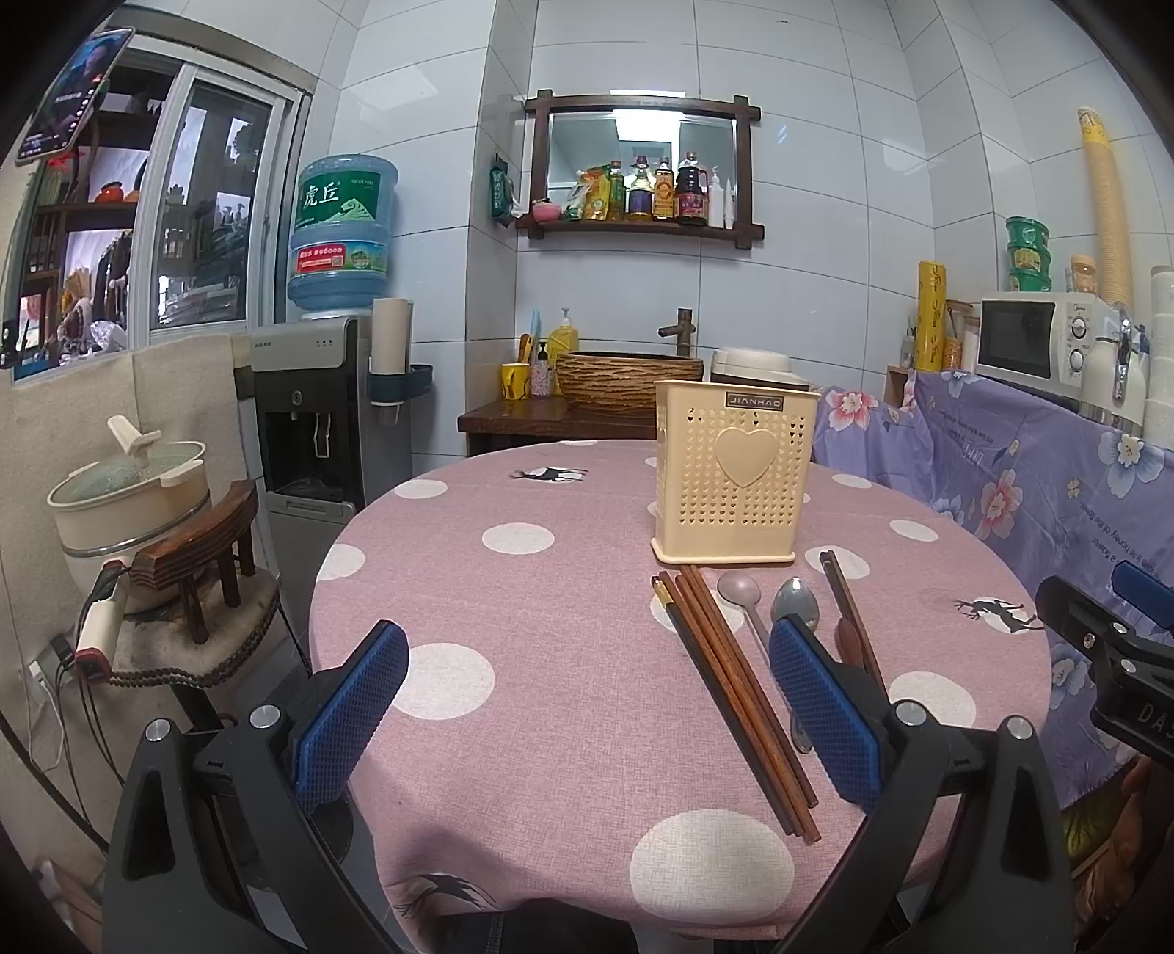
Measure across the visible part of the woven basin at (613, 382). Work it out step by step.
Physical span ≈ 14.4 cm
Opposite edges: (627, 415), (631, 354)
Span in pixels = √((631 − 627)² + (415 − 354)²) = 61 px
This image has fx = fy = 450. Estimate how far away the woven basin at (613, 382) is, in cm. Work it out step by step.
Distance = focal length × physical span / span in pixels = 450 × 14.4 / 61 = 106.2 cm
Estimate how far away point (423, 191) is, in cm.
91.6
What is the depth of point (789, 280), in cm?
123.2
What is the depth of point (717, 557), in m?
0.384
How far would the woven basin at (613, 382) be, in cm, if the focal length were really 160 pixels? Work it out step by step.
Distance = focal length × physical span / span in pixels = 160 × 14.4 / 61 = 37.8 cm
